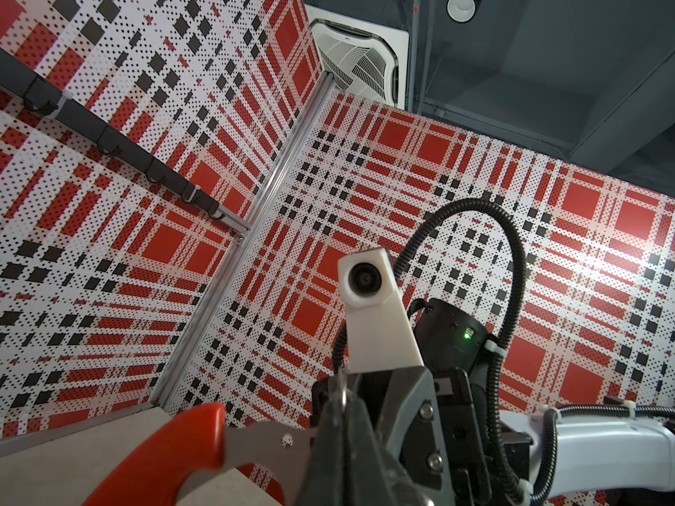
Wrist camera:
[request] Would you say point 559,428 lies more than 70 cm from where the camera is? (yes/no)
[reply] no
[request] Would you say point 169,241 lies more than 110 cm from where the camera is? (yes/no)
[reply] no
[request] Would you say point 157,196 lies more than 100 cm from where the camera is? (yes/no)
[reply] no
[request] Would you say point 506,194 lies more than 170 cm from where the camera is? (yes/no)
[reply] no
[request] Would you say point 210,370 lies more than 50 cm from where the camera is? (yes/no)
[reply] yes
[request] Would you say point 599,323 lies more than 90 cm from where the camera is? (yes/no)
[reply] no
